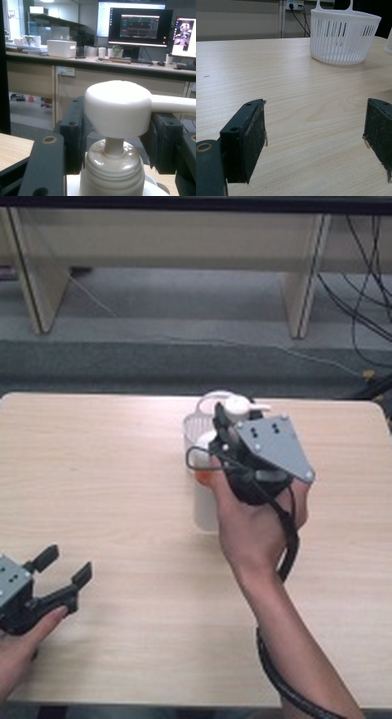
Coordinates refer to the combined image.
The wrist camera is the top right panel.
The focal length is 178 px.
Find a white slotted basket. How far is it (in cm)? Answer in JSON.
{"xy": [342, 37], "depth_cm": 32.9}
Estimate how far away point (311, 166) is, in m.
0.154
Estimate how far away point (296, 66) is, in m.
0.341
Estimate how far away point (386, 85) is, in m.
0.313
